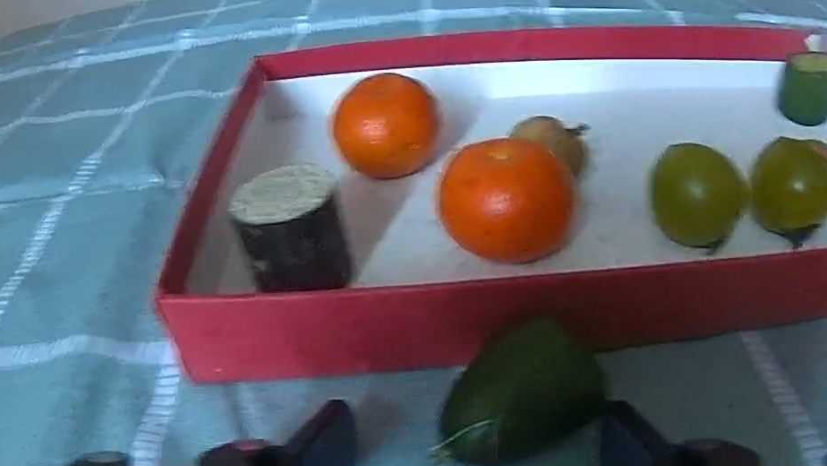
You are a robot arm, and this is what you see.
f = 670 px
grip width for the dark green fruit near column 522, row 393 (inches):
1.1
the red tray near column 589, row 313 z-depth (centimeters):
17.7
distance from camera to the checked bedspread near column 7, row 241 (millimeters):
242
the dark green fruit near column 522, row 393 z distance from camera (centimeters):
15.0
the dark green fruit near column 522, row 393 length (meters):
0.042
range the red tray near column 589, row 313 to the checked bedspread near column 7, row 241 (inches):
9.8
